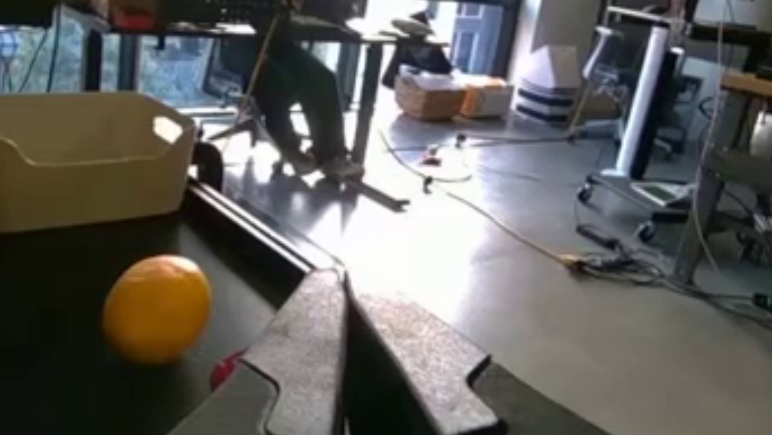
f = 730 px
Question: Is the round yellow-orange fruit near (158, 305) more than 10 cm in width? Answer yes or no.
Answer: No

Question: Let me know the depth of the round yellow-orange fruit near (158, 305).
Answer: The camera is 39.8 cm from the round yellow-orange fruit near (158, 305).

